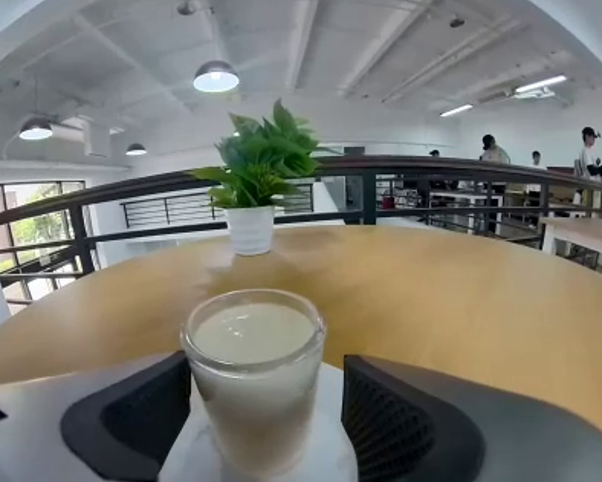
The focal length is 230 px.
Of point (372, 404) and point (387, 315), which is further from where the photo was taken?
point (387, 315)

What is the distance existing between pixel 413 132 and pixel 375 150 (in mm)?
1202

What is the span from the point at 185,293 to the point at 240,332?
0.247m

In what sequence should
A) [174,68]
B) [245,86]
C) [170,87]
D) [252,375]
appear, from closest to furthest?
[252,375] < [174,68] < [170,87] < [245,86]

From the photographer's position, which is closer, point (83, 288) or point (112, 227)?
point (83, 288)

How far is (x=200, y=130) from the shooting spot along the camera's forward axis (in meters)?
5.043

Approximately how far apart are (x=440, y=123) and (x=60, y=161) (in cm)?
927.3

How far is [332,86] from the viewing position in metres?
4.997

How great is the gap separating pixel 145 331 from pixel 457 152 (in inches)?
309.66

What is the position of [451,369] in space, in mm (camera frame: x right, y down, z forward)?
(115, 93, 147)

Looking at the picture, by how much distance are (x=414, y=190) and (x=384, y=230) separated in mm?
4515

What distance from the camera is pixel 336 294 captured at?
27.4 centimetres

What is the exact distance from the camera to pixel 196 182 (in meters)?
0.833

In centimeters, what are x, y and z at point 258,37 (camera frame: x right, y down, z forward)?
(-57.8, -340.7, 309.5)

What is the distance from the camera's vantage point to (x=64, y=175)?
3.565 meters

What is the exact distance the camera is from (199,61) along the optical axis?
10.830 ft

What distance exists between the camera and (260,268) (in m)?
0.369

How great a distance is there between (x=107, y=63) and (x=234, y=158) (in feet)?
14.974

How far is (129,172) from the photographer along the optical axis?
16.579 ft

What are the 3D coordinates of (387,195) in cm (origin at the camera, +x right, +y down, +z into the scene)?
(197.8, -104.1, 517.0)

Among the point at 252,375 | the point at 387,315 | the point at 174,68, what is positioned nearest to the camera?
the point at 252,375

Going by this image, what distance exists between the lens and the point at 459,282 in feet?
0.953
